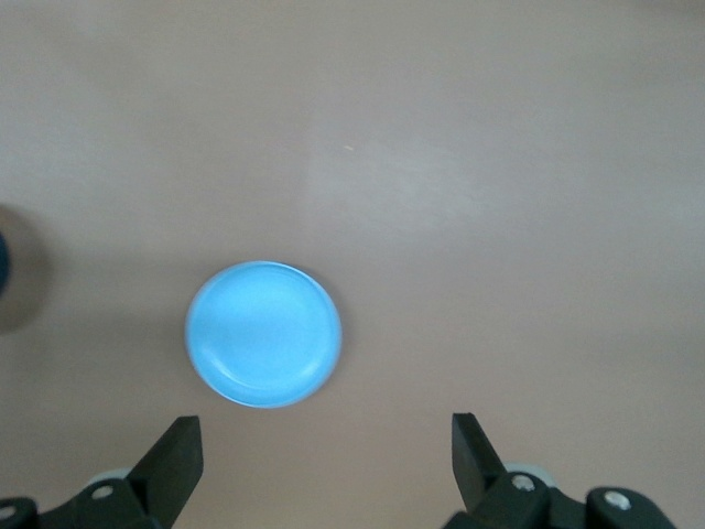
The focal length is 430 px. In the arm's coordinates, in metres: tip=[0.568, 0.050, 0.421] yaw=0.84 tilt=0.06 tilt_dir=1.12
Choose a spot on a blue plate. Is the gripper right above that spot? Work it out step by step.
Blue plate: pixel (262, 324)
Where the gripper would land: (327, 279)
Error right in the picture: about -0.088 m
Error up in the picture: about -0.059 m
Picture right, in the arm's axes = (cos(yaw), sin(yaw)) = (cos(0.84), sin(0.84)) = (0.667, 0.745)
Picture up, in the arm's axes = (-sin(yaw), cos(yaw)) = (-0.745, 0.667)
Move = error right * picture right + error up * picture up = -0.088 * (0.667, 0.745) + (-0.059) * (-0.745, 0.667) = (-0.015, -0.105) m
New position = tip + move = (0.568, 0.050) + (-0.015, -0.105) = (0.553, -0.055) m
Length of the move = sqrt((-0.015)^2 + (-0.105)^2) = 0.106 m
Lined up (within 0.02 m)? 0.106 >= 0.02, so no
